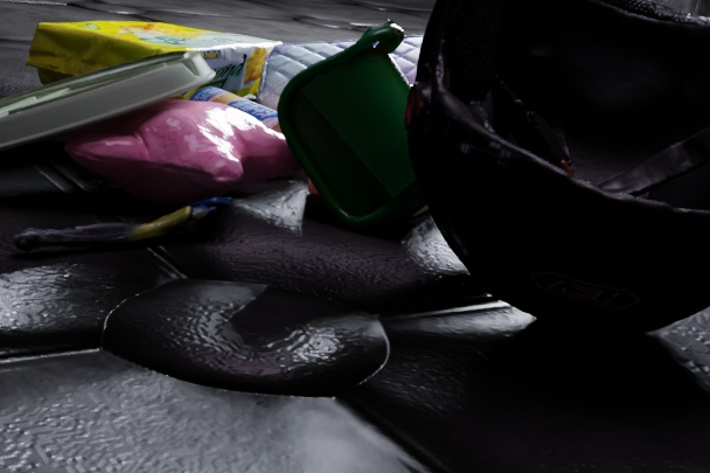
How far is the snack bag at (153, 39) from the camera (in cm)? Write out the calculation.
Edges: (30, 47), (266, 63)
Actual size across the view ≈ 23.5 cm
Apparent size = √((266 - 30)² + (63 - 47)²) = 237 px
Focal length ≈ 1070 px
Distance = focal length · actual size / apparent size = 1070 · 23.5 / 237 = 106.1 cm
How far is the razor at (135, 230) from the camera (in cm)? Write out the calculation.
Edges: (12, 240), (229, 204)
Actual size across the view ≈ 13.8 cm
Apparent size = √((229 - 12)² + (240 - 204)²) = 220 px
Distance = focal length · actual size / apparent size = 1070 · 13.8 / 220 = 67.1 cm
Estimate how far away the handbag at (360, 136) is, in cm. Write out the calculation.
Edges: (370, 27), (395, 223)
Actual size across the view ≈ 14.6 cm
Apparent size = √((395 - 370)² + (223 - 27)²) = 198 px
Distance = focal length · actual size / apparent size = 1070 · 14.6 / 198 = 78.9 cm
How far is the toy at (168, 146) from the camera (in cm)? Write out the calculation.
Edges: (65, 143), (298, 173)
Actual size across the view ≈ 17.6 cm
Apparent size = √((298 - 65)² + (173 - 143)²) = 235 px
Distance = focal length · actual size / apparent size = 1070 · 17.6 / 235 = 80.1 cm
